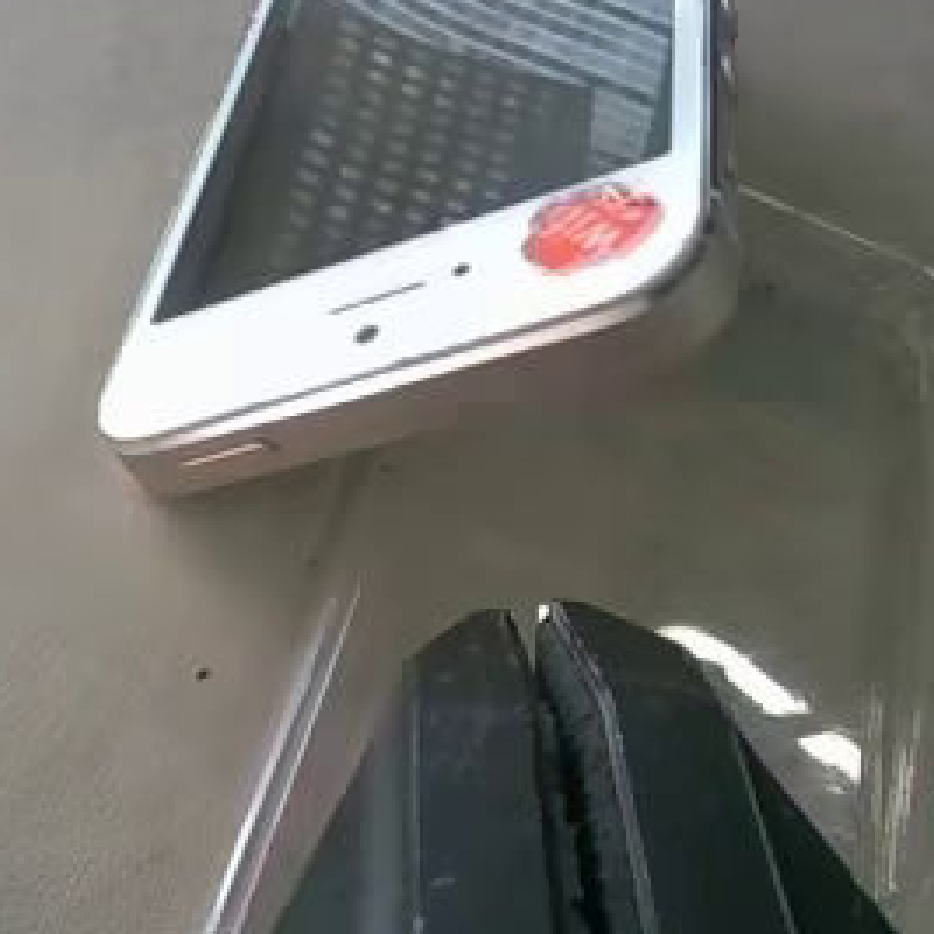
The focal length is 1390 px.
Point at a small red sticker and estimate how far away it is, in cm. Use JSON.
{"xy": [585, 229], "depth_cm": 11.2}
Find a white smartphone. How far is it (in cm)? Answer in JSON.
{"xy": [453, 204], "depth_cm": 12.3}
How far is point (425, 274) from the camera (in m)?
0.117
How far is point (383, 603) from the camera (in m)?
0.125
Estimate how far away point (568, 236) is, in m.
0.113
